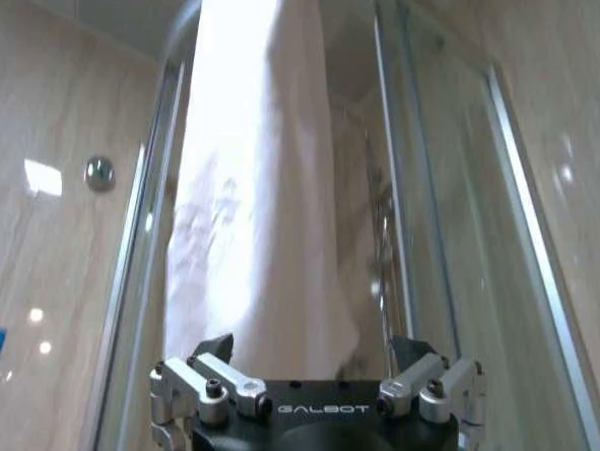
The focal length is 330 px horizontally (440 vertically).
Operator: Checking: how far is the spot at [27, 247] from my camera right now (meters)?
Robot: approx. 0.999 meters
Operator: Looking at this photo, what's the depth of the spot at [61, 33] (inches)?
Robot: approx. 48.6 inches
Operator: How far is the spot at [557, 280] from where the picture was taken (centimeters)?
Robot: approx. 72.8 centimeters
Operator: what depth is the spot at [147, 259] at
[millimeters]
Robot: approx. 687 millimeters
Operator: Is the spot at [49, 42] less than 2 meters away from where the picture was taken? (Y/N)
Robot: Y
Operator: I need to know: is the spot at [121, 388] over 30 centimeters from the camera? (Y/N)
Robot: Y
